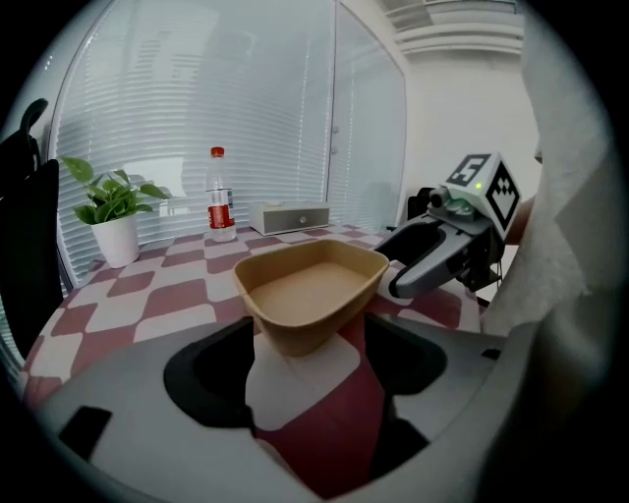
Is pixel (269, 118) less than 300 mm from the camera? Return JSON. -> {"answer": false}
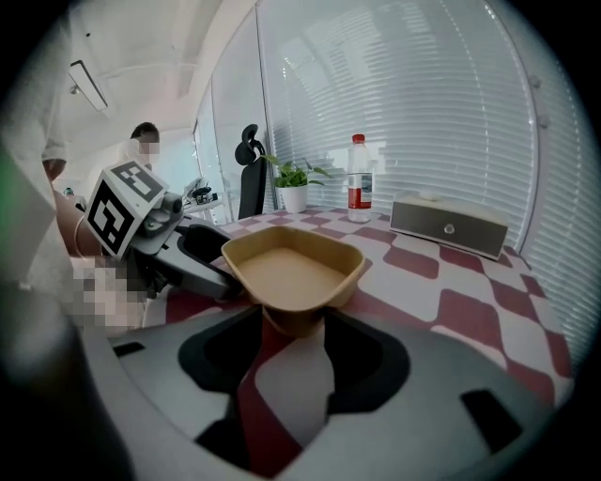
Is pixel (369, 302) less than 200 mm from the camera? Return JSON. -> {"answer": true}
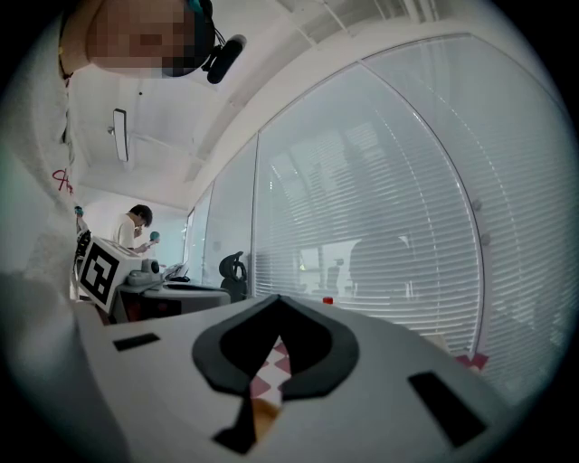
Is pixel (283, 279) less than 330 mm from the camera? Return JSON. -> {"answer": false}
